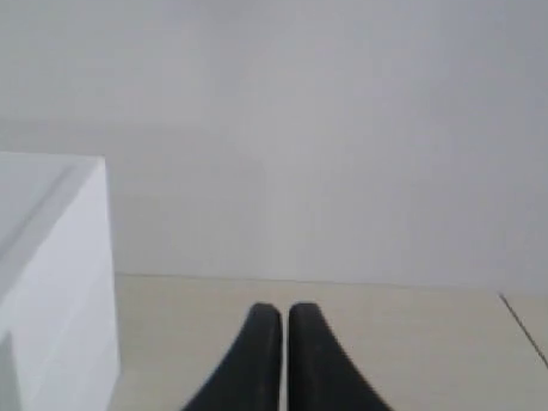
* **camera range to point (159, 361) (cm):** 66.7
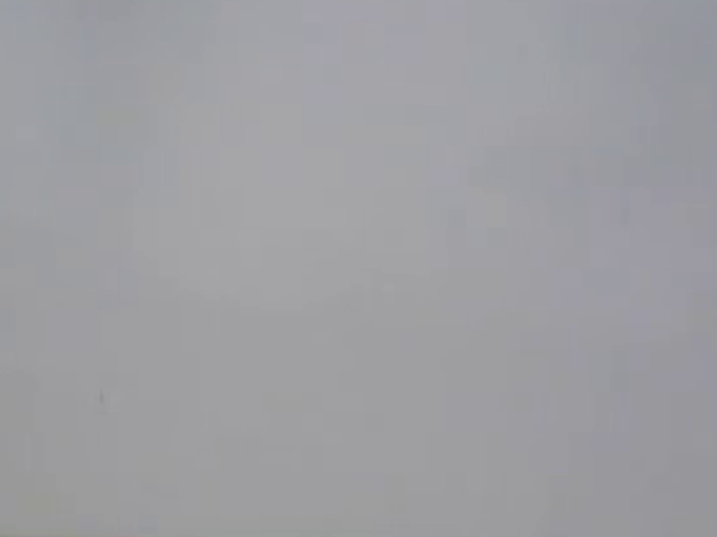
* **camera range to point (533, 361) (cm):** 77.9
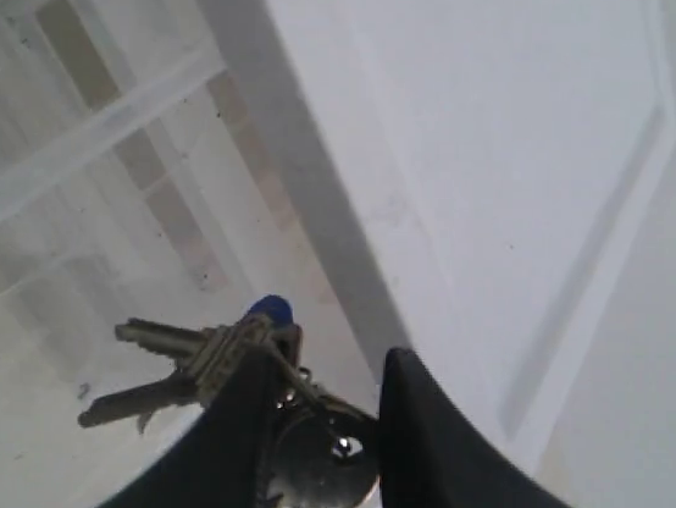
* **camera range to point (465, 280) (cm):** 16.5
